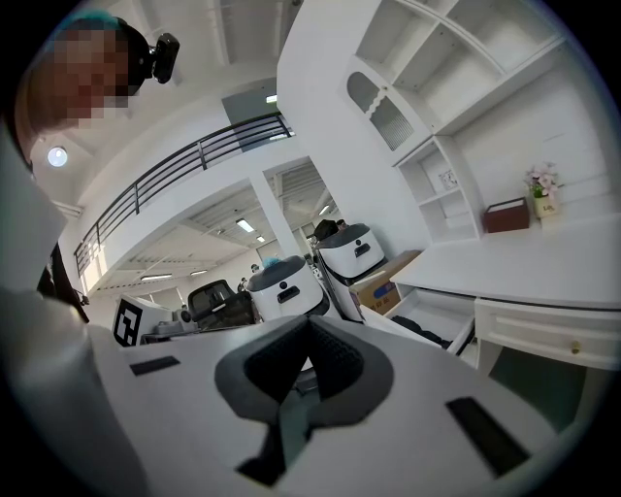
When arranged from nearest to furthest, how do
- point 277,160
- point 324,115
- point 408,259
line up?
point 408,259 < point 324,115 < point 277,160

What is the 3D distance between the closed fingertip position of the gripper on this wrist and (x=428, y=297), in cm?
73.5

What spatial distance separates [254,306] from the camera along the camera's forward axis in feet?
3.422

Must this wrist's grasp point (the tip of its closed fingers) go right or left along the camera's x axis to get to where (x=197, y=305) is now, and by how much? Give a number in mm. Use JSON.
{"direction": "left", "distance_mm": 714}

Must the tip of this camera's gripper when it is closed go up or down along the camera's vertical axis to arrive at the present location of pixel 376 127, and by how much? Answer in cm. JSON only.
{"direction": "up", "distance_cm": 71.2}

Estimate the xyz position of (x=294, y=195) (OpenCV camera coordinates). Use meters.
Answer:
(-0.471, -1.328, 3.692)

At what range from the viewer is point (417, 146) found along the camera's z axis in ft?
1.671

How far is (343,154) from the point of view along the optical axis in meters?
1.368

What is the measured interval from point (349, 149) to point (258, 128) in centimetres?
196.9

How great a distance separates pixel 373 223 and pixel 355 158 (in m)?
0.693

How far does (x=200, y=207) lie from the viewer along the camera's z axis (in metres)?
1.820

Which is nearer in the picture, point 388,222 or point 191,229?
point 388,222

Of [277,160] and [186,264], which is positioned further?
[186,264]

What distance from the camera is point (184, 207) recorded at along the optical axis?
1.614 m

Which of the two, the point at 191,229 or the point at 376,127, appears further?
the point at 191,229

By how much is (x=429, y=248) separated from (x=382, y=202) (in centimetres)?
67.8

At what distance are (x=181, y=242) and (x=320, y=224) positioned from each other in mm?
3332

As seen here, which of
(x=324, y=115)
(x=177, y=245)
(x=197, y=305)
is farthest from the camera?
(x=177, y=245)

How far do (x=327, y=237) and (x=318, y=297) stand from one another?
0.634 meters

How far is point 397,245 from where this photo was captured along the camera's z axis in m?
1.299

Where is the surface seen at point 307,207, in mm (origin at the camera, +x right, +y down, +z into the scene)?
(-174, -1262, 4622)

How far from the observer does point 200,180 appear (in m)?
1.677

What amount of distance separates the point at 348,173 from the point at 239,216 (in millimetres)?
2806

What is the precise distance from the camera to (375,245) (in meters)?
1.292

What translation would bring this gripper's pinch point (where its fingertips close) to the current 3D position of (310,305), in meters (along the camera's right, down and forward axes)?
(-0.004, 0.373, 0.910)

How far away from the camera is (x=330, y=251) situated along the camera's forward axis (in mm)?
1292

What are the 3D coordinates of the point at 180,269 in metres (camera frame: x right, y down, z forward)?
(-4.442, 0.777, 3.939)
